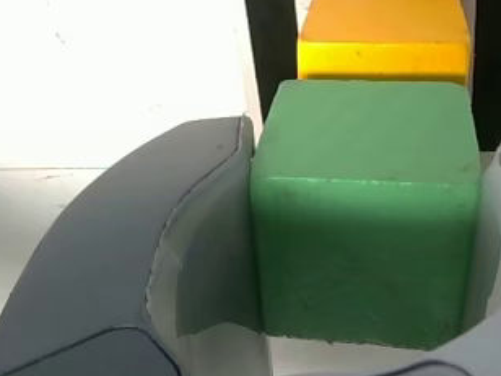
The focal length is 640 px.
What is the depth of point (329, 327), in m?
0.119
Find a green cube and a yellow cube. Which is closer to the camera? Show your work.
Green cube: pixel (332, 272), depth: about 11.3 cm
Yellow cube: pixel (361, 34), depth: about 15.2 cm
Compare the depths: 11.3 < 15.2
Closer to the camera: green cube
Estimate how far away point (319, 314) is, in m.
0.118
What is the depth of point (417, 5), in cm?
16.6
